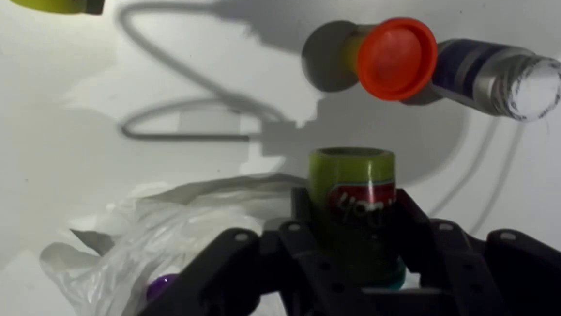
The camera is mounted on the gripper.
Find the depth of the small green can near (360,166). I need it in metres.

0.146 m

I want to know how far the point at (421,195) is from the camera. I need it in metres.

0.335 m

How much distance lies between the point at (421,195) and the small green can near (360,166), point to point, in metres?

0.216 m

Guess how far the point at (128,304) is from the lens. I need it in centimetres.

25.3 cm

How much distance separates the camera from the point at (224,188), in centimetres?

29.2 cm

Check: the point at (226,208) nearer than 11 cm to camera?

no

